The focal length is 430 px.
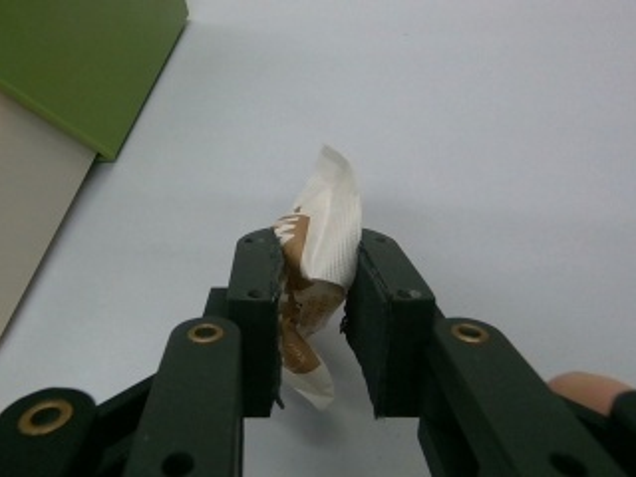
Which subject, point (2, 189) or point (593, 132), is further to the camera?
point (593, 132)

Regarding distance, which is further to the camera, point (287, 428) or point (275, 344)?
point (287, 428)

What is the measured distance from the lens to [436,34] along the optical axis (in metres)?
0.210

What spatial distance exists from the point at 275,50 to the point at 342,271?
0.164m

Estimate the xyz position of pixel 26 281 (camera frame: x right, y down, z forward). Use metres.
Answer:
(-0.101, 0.015, 0.140)

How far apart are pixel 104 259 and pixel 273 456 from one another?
0.297 ft

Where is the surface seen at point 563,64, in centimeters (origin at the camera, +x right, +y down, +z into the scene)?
(10.0, -7.2, 18.7)

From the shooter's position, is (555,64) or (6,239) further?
(555,64)

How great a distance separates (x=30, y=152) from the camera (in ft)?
0.448

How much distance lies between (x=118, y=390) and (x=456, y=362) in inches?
3.71

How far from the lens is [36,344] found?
131 mm

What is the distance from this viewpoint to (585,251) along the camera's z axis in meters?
0.135

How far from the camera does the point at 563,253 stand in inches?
5.32

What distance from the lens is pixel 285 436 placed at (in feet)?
0.359

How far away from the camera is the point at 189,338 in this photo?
0.066m

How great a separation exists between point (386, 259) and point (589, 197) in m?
0.095

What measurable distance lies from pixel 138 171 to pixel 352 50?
0.116 m

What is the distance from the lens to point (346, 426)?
111 millimetres

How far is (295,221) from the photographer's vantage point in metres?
0.105

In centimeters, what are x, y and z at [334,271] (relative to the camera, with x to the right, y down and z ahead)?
(0.3, 0.7, 9.2)

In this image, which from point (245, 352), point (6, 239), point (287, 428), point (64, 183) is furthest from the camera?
point (64, 183)

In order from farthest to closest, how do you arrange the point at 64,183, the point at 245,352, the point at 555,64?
the point at 555,64
the point at 64,183
the point at 245,352

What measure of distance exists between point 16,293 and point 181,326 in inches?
4.07
